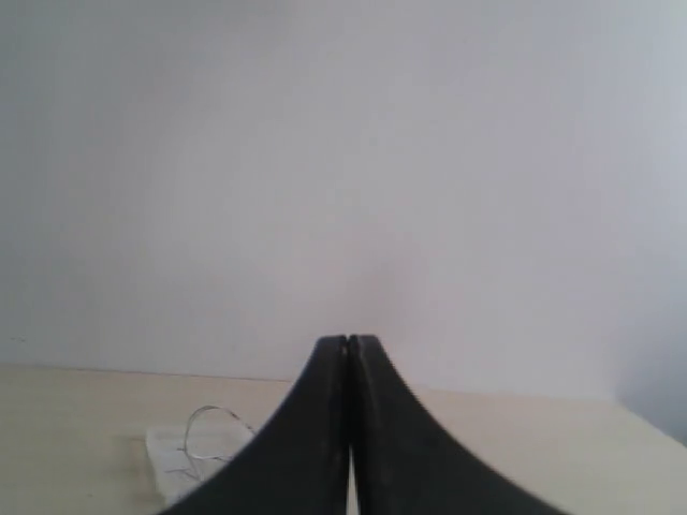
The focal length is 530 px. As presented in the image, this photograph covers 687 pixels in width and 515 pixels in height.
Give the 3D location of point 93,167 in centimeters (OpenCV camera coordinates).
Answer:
(-28.1, -7.5, 60.6)

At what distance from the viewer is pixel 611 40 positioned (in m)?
0.818

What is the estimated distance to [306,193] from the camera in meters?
0.711

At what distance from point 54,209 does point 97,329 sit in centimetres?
15.8

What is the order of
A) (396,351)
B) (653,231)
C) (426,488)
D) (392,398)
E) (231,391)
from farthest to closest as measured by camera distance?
(653,231) → (396,351) → (231,391) → (392,398) → (426,488)

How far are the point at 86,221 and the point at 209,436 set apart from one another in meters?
0.284

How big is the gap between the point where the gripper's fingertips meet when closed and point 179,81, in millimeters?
568

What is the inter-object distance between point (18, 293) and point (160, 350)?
178mm

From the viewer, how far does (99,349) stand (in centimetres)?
66.6

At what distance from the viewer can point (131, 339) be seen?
2.222 feet

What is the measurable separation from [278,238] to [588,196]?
539 millimetres

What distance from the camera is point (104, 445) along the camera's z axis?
1.761 ft

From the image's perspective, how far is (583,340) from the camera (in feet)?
3.257

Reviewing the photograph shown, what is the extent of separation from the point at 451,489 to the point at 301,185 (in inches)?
25.66

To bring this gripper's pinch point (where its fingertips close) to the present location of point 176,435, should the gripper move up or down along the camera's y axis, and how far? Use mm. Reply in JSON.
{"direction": "down", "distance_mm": 190}

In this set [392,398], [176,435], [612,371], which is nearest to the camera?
[392,398]

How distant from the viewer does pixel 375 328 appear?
0.813 metres

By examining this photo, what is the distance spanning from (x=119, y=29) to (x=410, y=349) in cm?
60.2

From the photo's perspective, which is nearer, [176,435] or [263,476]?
[263,476]

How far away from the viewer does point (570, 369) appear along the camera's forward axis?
1002 millimetres

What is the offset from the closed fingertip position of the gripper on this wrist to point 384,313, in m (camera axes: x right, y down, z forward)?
(0.065, 0.091, 0.692)

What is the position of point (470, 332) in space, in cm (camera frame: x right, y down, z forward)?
(21.6, 16.5, 88.6)

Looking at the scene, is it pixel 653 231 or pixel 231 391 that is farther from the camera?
pixel 653 231

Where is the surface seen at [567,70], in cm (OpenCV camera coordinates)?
(34.2, -24.7, 80.6)

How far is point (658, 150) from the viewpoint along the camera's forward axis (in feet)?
3.032

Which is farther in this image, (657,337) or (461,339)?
(657,337)

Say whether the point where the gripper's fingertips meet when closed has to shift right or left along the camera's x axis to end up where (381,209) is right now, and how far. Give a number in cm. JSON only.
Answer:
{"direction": "right", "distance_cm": 5.6}
